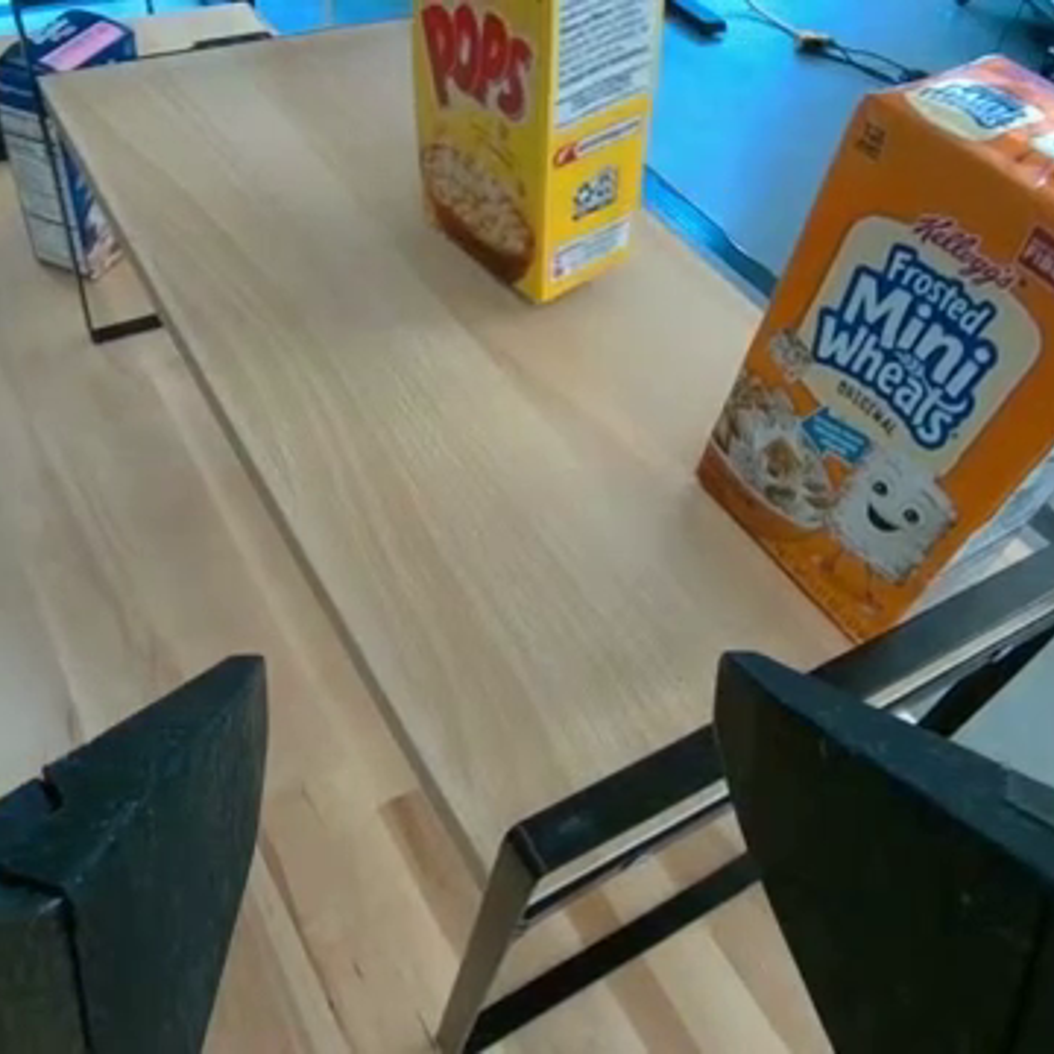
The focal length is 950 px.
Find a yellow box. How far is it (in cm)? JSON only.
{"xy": [534, 68], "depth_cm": 27.9}
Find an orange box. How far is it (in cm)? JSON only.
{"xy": [1029, 253], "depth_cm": 18.1}
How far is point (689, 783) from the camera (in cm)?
19.0
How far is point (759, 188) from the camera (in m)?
2.33
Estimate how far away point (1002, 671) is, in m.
0.30
